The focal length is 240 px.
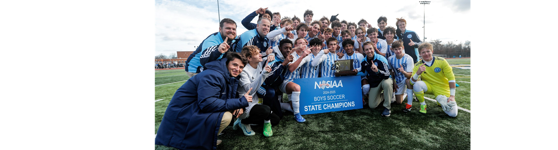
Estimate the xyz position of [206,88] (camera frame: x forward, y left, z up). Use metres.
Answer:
(2.27, 0.65, -0.13)

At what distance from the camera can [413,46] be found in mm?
5546

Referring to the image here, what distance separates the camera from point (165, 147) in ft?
9.21

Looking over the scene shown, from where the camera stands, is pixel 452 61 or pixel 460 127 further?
pixel 452 61

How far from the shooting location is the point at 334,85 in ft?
13.5

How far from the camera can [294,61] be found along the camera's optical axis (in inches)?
154

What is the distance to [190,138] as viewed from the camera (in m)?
2.18

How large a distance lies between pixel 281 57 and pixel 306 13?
276cm

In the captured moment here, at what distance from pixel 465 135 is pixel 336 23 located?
367 centimetres

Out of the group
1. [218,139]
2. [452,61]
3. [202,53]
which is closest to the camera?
[218,139]

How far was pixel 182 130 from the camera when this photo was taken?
7.31 ft

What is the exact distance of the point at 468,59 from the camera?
2678 cm

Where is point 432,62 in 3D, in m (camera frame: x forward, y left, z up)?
(3.55, -2.49, 0.21)

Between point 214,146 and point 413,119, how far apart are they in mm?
2899

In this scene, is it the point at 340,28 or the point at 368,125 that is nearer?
the point at 368,125

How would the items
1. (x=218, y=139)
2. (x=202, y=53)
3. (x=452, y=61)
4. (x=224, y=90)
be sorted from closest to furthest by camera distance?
(x=224, y=90) → (x=218, y=139) → (x=202, y=53) → (x=452, y=61)

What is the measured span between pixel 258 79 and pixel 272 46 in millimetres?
1697

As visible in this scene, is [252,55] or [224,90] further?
[252,55]

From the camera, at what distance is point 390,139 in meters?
2.62

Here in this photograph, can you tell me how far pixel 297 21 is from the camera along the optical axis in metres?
5.82

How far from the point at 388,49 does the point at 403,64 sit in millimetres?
956

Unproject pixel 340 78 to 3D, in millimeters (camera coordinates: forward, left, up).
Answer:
(4167, -1103, -58)

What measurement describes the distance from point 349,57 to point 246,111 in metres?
2.32
